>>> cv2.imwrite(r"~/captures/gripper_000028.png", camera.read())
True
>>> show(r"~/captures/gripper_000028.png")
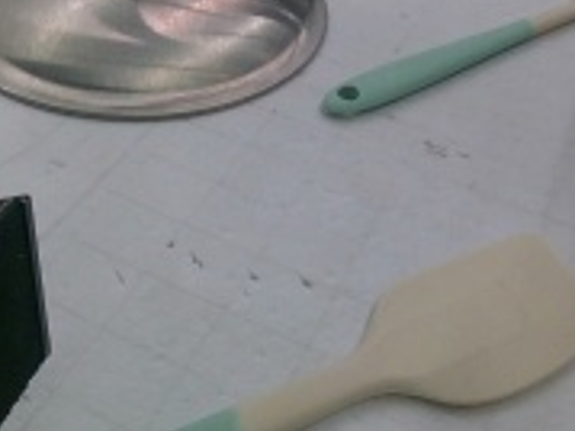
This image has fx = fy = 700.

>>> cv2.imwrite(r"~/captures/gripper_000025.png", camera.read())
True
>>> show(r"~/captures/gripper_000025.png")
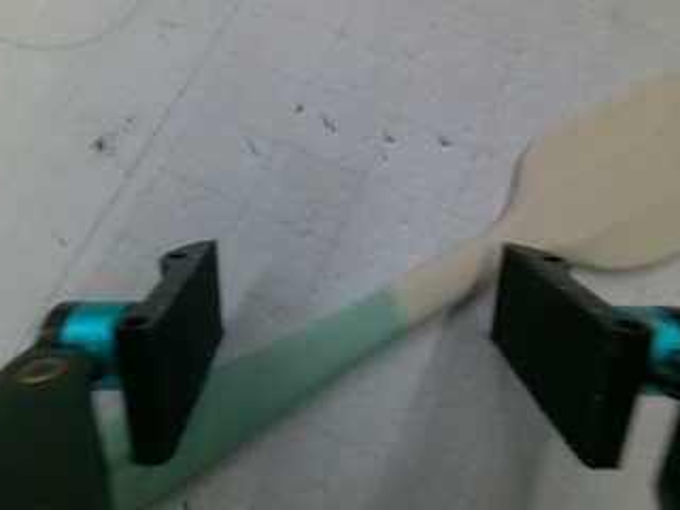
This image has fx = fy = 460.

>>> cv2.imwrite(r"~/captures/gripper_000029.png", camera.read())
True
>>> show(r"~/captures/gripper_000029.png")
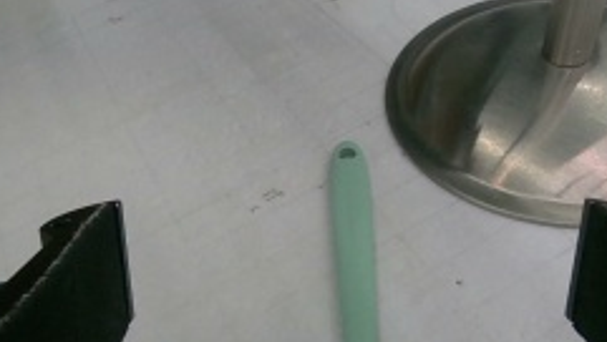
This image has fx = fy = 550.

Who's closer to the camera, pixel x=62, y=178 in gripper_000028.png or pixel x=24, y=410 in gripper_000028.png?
pixel x=24, y=410 in gripper_000028.png

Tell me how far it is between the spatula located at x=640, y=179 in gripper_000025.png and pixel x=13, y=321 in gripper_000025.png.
approx. 0.157 m

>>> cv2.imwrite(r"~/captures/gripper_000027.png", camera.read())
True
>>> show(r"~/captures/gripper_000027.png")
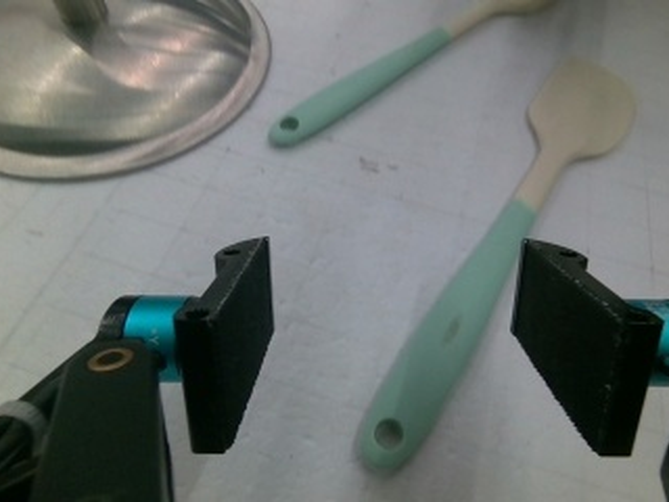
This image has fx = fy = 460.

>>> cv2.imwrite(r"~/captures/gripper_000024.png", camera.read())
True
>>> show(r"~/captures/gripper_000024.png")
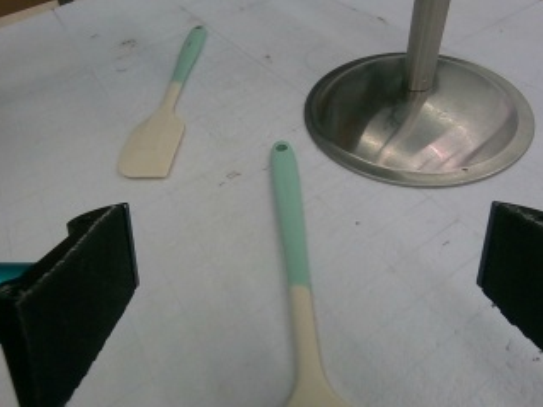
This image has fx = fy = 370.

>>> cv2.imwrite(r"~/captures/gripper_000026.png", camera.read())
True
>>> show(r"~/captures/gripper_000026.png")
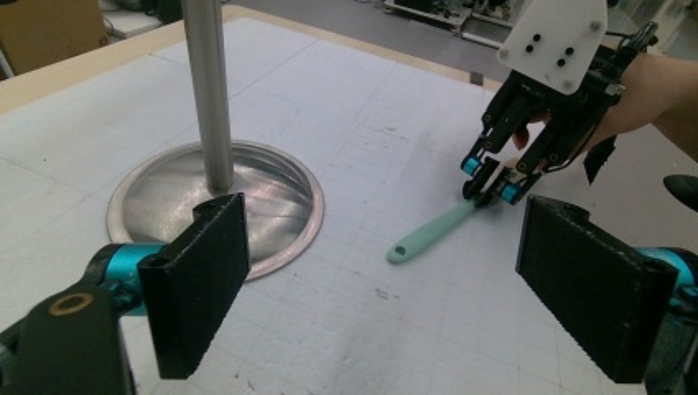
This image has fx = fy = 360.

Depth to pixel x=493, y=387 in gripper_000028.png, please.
approx. 0.172 m

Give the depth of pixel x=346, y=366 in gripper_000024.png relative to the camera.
approx. 0.154 m

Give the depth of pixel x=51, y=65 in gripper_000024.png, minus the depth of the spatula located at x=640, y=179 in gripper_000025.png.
0.244 m

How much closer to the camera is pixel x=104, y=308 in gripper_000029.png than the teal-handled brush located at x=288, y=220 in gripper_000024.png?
0.113 m

